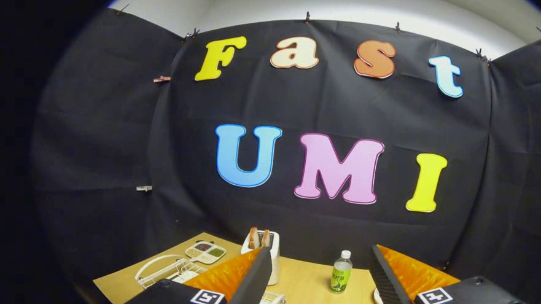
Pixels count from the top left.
Query: Q: distance between point (362, 231) and the bottle seen at (341, 271)? A rough figure will do.
Result: 32 cm
Query: Q: distance between the desk seen at (300, 293) and point (299, 121)? A rough figure will do.
Result: 76 cm
Query: Q: distance between point (256, 123) and point (381, 204)? A rough figure will do.
Result: 68 cm
